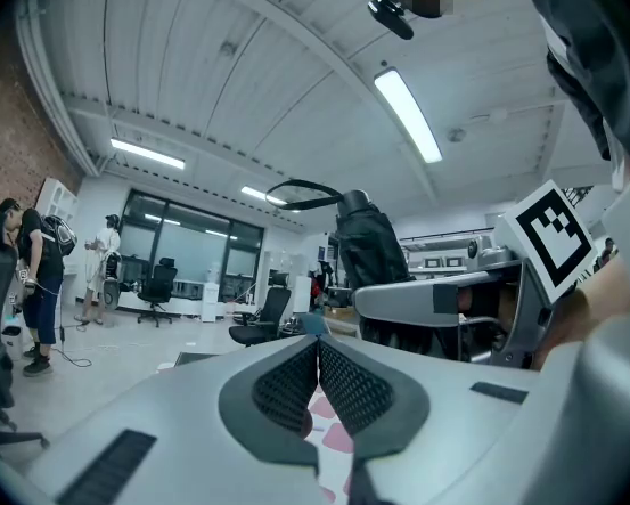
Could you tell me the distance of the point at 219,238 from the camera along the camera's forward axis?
13.822ft

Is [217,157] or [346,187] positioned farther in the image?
[346,187]

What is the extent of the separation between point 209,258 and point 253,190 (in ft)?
7.764

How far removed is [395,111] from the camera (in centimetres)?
112.9

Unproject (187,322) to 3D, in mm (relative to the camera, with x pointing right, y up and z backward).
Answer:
(-2701, -1481, -3042)

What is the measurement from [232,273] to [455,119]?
5.285m

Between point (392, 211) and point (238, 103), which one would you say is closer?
point (238, 103)

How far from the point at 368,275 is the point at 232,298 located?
4872 mm

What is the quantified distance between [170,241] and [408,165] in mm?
5095

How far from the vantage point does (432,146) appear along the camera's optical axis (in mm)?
1400

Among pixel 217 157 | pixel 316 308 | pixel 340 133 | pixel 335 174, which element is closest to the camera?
pixel 340 133

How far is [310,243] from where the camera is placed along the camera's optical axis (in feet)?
19.047

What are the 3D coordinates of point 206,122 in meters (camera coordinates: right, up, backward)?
(-1.444, 1.709, -1.728)

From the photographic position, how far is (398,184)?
107.10 inches

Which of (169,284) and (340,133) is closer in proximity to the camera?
(340,133)

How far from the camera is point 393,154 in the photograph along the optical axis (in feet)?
6.800

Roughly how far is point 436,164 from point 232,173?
3510mm

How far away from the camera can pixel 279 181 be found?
286.0 centimetres

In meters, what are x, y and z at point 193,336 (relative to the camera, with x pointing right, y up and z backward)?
(-2.059, -1.430, -2.405)

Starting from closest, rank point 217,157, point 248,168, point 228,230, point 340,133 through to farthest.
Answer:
point 340,133, point 217,157, point 248,168, point 228,230

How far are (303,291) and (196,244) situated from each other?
10.371 ft

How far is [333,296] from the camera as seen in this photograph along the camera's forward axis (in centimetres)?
512.8

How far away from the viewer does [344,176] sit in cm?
275.8
